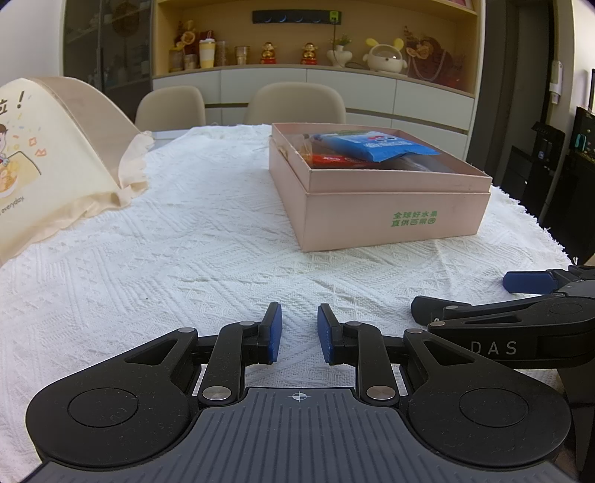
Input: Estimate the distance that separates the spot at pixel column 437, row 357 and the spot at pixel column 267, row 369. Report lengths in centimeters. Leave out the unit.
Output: 8.9
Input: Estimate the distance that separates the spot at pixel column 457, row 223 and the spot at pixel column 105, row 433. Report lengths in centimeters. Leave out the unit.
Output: 29.1
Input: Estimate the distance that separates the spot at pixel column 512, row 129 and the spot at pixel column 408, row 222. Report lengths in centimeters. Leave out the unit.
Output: 297.5
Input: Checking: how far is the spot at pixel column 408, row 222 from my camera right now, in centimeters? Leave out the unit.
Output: 22.6
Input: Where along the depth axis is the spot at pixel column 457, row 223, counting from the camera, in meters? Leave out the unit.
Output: 0.242
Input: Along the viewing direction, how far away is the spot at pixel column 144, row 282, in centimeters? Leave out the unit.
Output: 18.2
